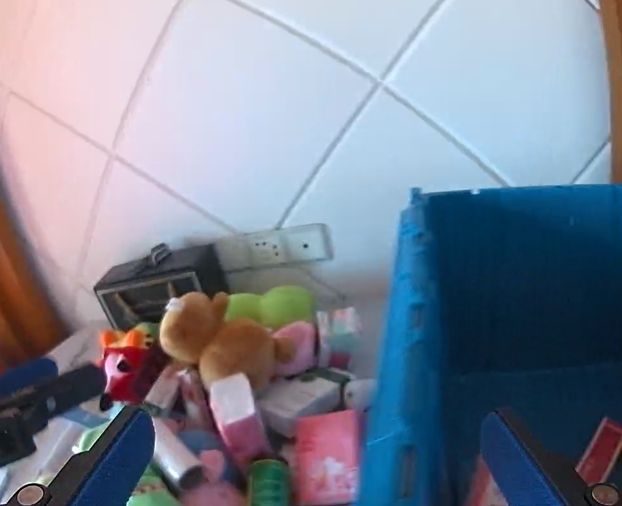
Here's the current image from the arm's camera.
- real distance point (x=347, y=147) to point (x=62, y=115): 663 mm.
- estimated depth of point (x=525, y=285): 466 mm.
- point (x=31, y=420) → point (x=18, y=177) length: 943 mm.
